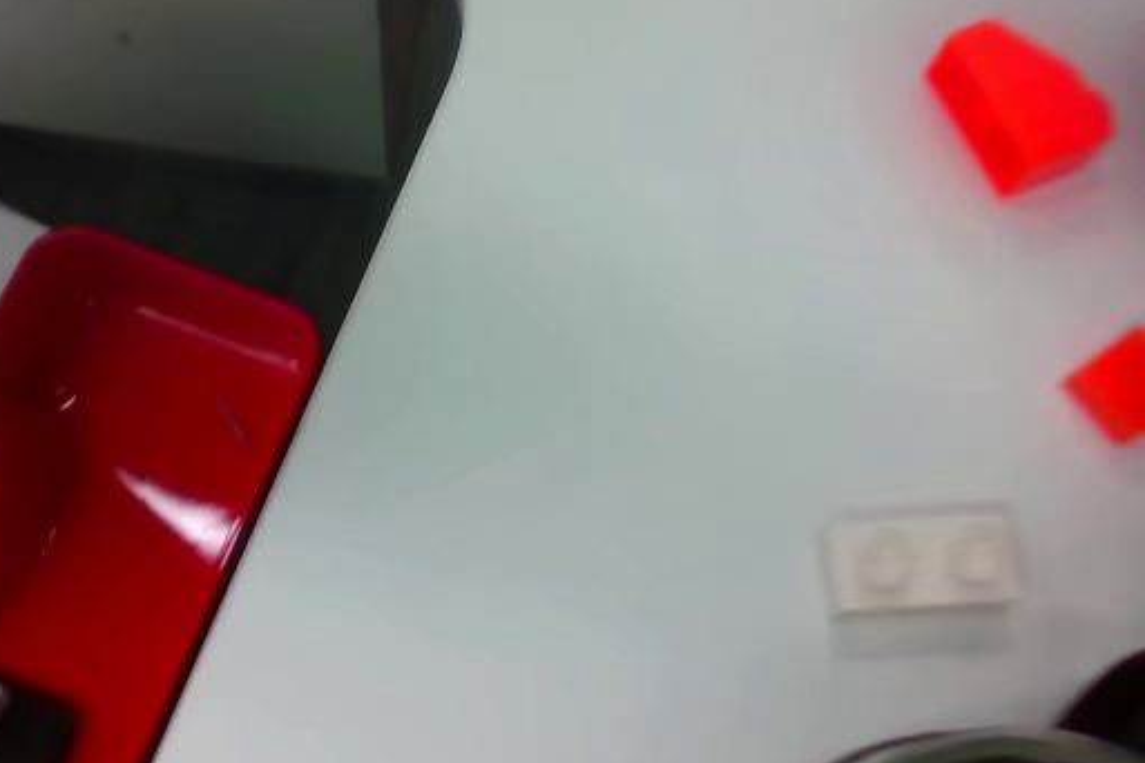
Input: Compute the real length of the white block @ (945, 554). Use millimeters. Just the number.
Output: 35
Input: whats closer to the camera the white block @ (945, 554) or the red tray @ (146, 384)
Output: white block
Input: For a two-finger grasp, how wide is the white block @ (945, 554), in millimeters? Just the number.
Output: 18
